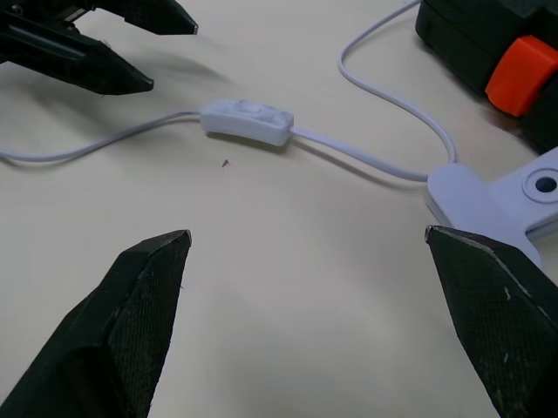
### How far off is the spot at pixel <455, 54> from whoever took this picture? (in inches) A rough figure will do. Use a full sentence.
The spot at pixel <455, 54> has a depth from the camera of 9 in.

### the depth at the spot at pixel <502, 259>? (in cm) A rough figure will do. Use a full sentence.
The distance from the camera to the spot at pixel <502, 259> is 7 cm.

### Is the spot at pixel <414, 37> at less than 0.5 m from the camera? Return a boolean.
True

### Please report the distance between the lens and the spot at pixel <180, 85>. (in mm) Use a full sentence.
Relative to the camera, the spot at pixel <180, 85> sits at a depth of 258 mm.

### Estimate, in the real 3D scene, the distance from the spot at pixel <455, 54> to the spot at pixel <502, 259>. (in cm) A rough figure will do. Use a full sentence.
The estimated distance from the spot at pixel <502, 259> to the spot at pixel <455, 54> is 21 cm.

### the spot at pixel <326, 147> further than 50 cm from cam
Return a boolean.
False

